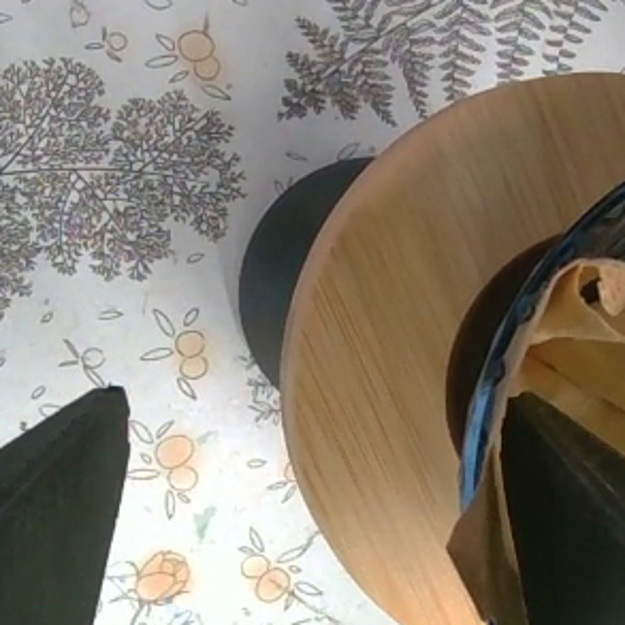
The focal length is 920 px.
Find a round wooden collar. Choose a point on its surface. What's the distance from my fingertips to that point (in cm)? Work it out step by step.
Where the fingertips would meet: pixel (315, 407), depth ≈ 14.9 cm
Round wooden collar: pixel (508, 163), depth ≈ 16.9 cm
Forward = object depth − fingertip depth = 16.9 − 14.9 = 2.0 cm
Right of the fingertips ≈ 3.5 cm
Down from the fingertips ≈ -4.2 cm
Distance = √(forward² + right² + down²) = √(2.0² + 3.5² + (-4.2)²) = 5.8 cm
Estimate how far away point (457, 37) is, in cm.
31.5
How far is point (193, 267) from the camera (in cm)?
30.0
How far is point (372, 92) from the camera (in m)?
0.309
